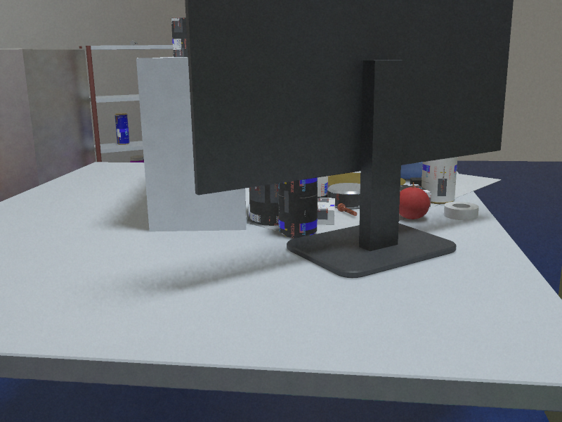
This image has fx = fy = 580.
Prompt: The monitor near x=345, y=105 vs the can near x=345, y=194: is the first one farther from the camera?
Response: No.

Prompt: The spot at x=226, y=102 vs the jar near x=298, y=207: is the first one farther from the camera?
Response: No.

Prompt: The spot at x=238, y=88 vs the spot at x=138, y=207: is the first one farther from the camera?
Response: No.

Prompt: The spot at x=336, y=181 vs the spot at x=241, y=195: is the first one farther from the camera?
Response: Yes.

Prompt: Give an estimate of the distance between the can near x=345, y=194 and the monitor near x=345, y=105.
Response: 0.327 m.

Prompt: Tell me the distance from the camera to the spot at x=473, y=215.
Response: 1.043 m.

